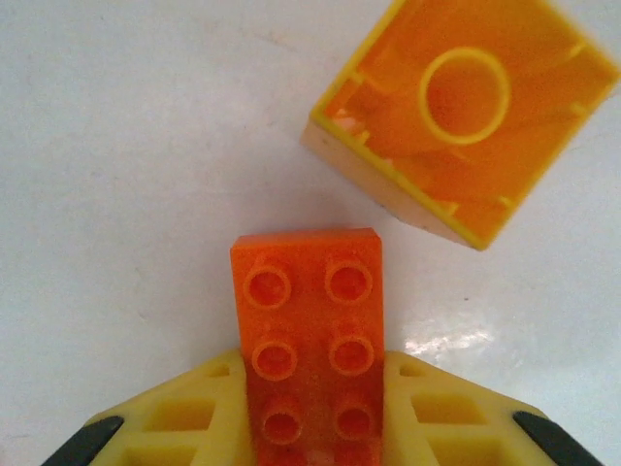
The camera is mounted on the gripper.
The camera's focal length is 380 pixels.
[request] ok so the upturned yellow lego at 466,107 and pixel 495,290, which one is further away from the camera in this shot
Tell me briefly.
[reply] That would be pixel 495,290.
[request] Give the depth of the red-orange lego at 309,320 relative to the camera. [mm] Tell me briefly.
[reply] It's roughly 79 mm from the lens.
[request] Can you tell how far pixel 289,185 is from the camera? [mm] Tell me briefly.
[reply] About 93 mm from the camera.
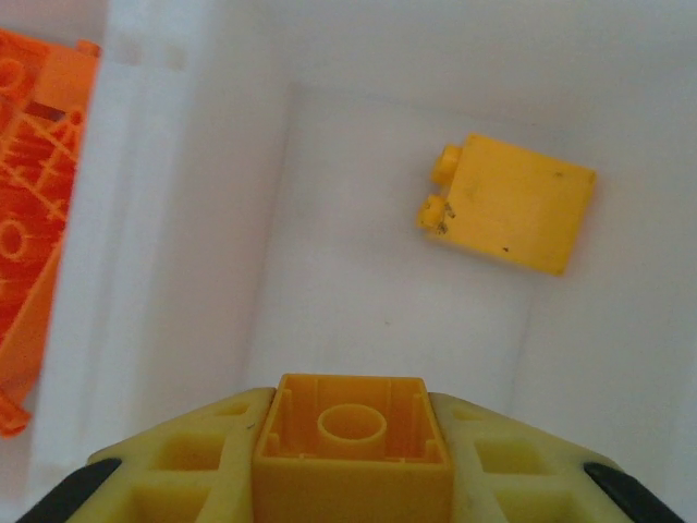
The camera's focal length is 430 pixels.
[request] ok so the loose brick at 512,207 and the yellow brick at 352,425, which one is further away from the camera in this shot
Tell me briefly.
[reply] That would be the loose brick.
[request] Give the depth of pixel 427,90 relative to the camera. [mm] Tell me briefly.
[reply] It's roughly 139 mm from the lens.
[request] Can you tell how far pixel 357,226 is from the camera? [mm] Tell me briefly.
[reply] About 156 mm from the camera.
